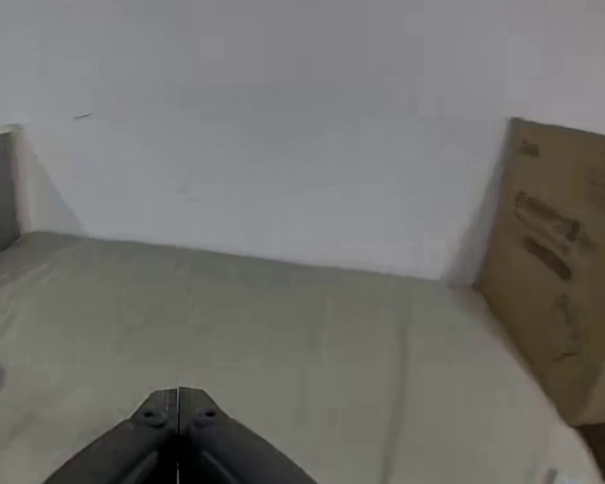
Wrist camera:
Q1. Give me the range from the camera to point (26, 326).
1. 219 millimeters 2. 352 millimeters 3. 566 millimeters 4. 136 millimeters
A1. 3. 566 millimeters

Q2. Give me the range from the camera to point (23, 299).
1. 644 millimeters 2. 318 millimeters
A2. 1. 644 millimeters

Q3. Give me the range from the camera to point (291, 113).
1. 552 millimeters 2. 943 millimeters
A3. 2. 943 millimeters

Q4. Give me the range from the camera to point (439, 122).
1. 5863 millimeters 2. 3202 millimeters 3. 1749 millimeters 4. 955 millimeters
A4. 4. 955 millimeters

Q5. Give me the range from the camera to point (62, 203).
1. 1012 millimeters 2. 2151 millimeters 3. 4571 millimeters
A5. 1. 1012 millimeters

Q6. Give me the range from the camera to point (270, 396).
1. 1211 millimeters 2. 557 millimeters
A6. 2. 557 millimeters

